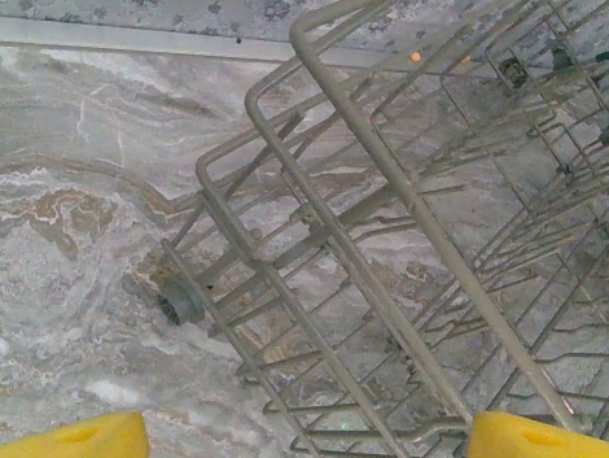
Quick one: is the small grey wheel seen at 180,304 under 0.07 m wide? yes
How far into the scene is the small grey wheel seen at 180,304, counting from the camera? 0.320 m
